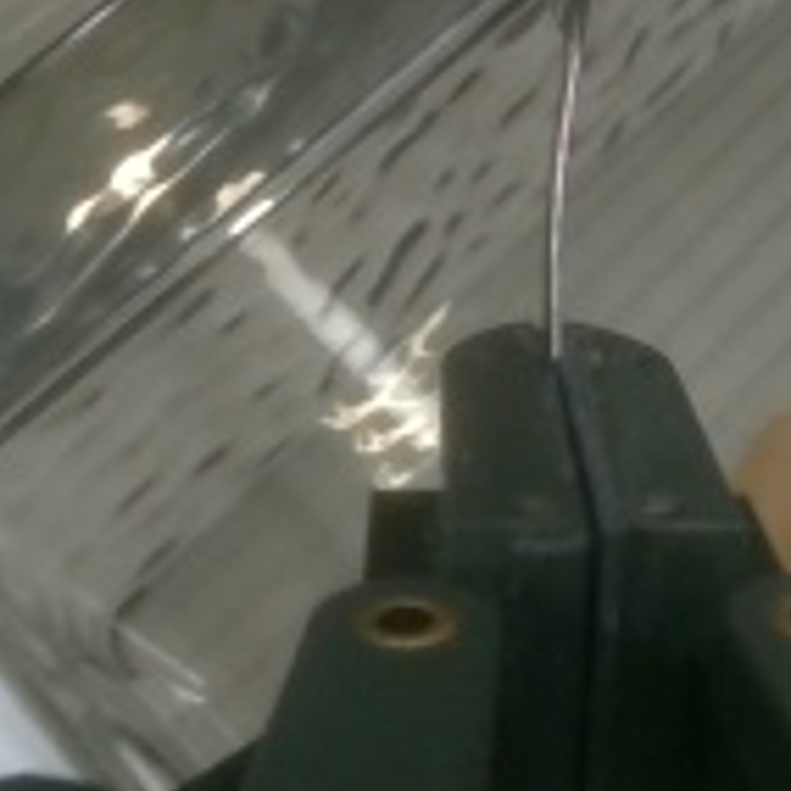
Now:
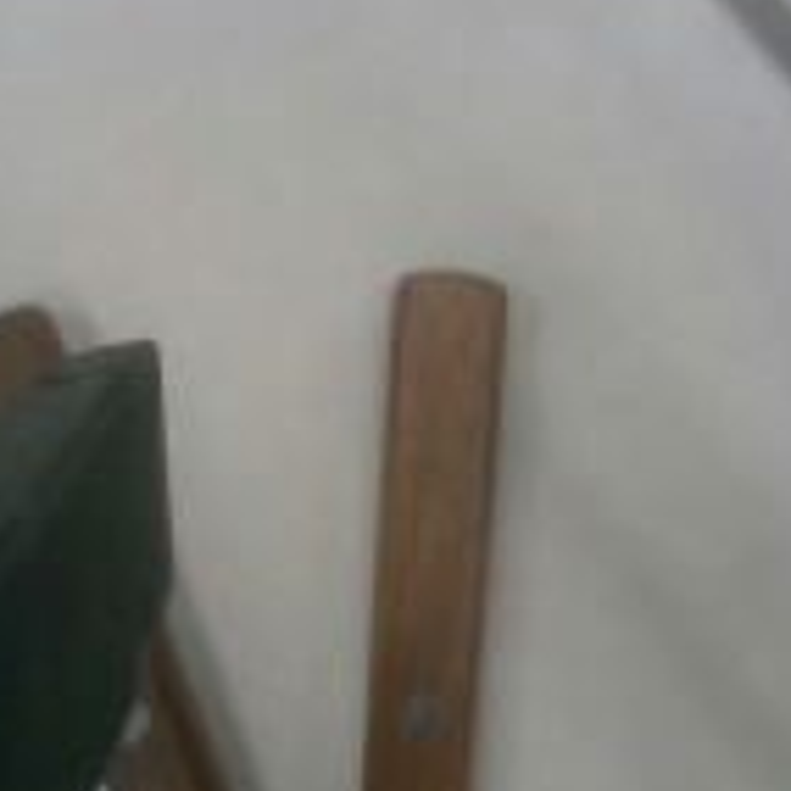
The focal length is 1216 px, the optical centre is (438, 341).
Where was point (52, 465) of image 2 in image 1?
on the gripper
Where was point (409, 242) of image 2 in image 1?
out of view
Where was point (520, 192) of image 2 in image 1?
out of view
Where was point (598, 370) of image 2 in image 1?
out of view
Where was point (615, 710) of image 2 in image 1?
out of view
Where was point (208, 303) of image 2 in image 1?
out of view
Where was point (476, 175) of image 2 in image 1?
out of view
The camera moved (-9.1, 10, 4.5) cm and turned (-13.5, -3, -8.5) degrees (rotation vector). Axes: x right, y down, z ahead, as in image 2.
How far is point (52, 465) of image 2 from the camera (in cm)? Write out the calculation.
Match in image 1: it moves with the camera, so can't triangulate
Depth ≈ 8.1 cm
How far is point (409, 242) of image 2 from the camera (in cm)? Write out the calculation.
Match in image 1: out of view, so can't triangulate
Depth ≈ 18.5 cm
